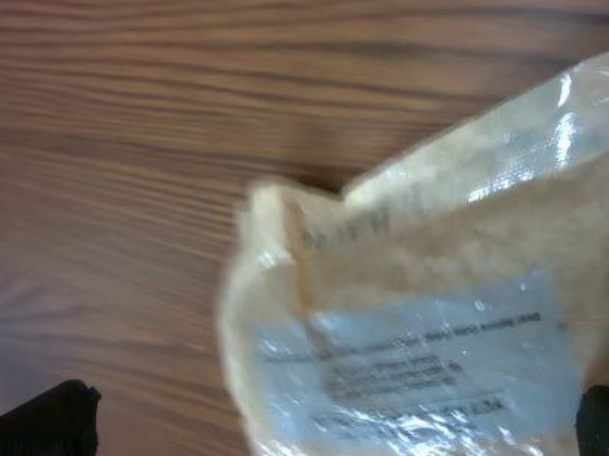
Weighing the spot at (455, 2) against the spot at (286, 249) for camera distance, the nearer is the spot at (455, 2).
In this image, the depth of the spot at (57, 376) is roughly 31.3 cm.
The spot at (172, 330) lies at roughly 22.2 cm from the camera.
The difference in camera distance, the spot at (191, 428) minus the spot at (154, 205), is 3.7 cm.
